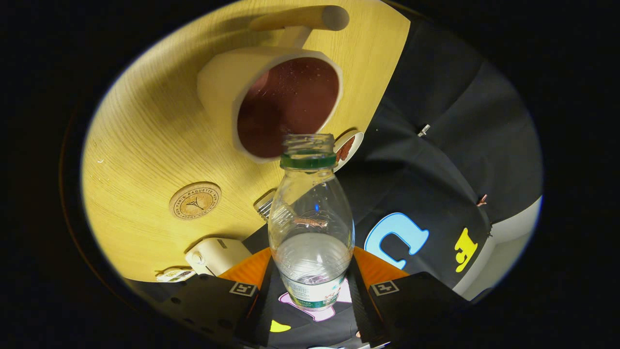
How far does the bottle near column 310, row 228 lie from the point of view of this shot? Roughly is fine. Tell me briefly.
Estimated at 4 inches.

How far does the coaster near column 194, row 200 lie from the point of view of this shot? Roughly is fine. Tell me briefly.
Estimated at 8 inches.

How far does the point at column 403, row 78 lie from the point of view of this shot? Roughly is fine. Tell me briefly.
Estimated at 23 inches.

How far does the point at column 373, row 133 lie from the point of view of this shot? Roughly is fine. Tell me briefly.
Estimated at 32 inches.

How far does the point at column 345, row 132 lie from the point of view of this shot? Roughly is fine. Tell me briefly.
Estimated at 18 inches.

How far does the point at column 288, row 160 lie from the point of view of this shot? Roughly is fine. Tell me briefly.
Estimated at 3 inches.

